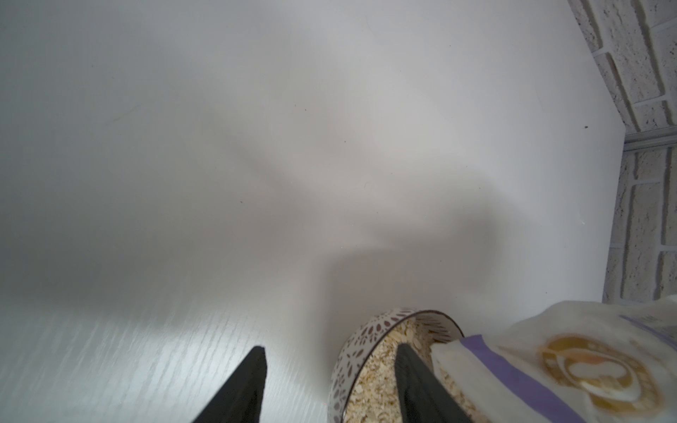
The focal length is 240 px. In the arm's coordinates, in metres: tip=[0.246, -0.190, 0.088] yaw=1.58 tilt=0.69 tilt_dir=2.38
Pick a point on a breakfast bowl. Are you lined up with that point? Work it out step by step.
Breakfast bowl: at (363, 391)
Where the gripper would land if lowered vertically: (278, 296)
Offset right in the picture ≈ 0.045 m
Offset up in the picture ≈ -0.056 m
Picture right, in the arm's axes = (cos(yaw), sin(yaw)) = (cos(1.58), sin(1.58)) = (-0.009, 1.000)
Picture up, in the arm's axes = (-sin(yaw), cos(yaw)) = (-1.000, -0.009)
Move = offset right × picture right + offset up × picture up = 0.045 × (-0.009, 1.000) + (-0.056) × (-1.000, -0.009) = (0.056, 0.046) m
New position = tip + move = (0.246, -0.190) + (0.056, 0.046) = (0.302, -0.144) m
Length of the move = √(0.056² + 0.046²) = 0.072 m
Lined up (within 0.02 m)? 0.072 ≥ 0.02, so no
